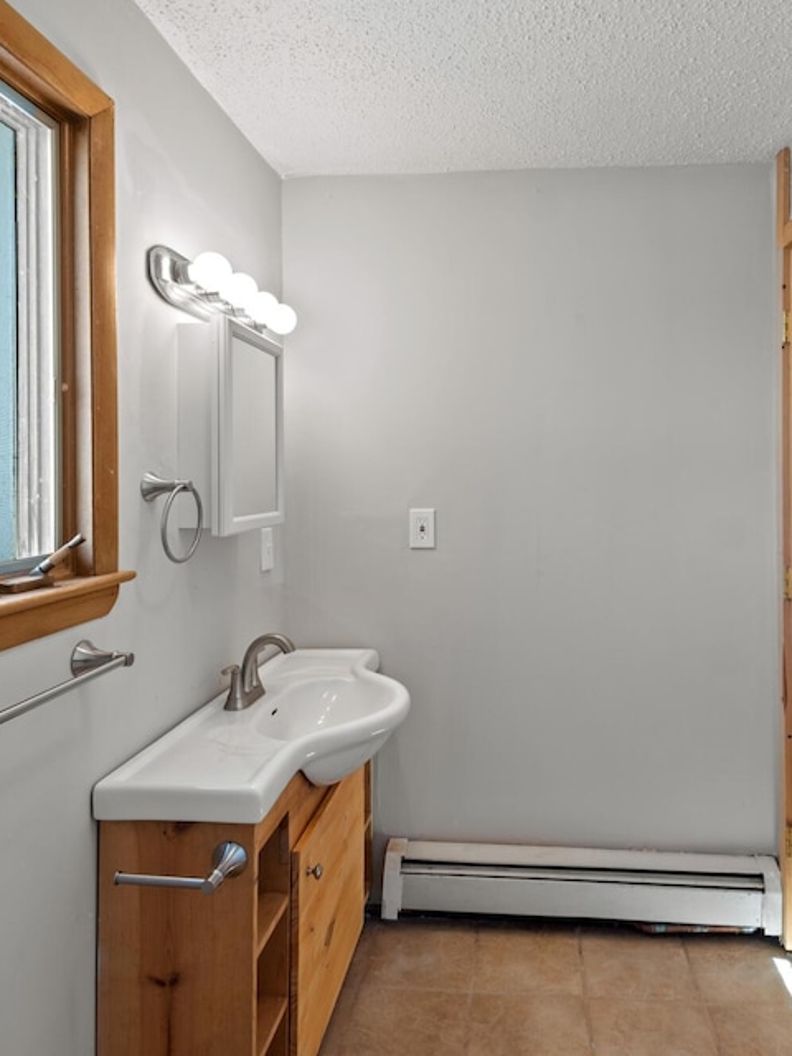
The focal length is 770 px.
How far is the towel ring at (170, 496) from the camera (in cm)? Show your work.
Endpoints: (149, 474), (186, 563)
True size ≈ 19.7 cm
Size in pixels = √((186 - 149)² + (563 - 474)²) = 96 px
Depth = focal length · true size / size in pixels = 770 · 19.7 / 96 = 158.0 cm
